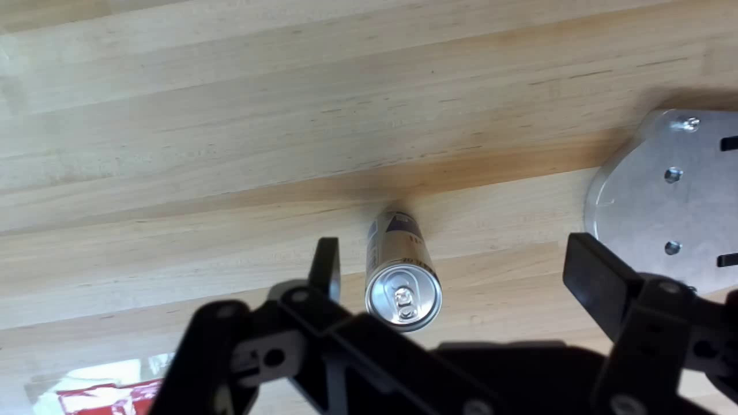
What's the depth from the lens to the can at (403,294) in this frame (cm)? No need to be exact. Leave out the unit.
28
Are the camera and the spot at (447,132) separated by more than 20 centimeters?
yes
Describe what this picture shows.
A black gripper is positioned over a light wooden surface with a beverage can standing between its fingers, a round-edged metal plate at the right, and a shiny red and clear package at the lower left.
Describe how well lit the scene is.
The scene is brightly lit, with soft shadows on the surface.
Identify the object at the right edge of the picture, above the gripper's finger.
It is a silver metal plate with a rounded edge, screw holes and dark slots.
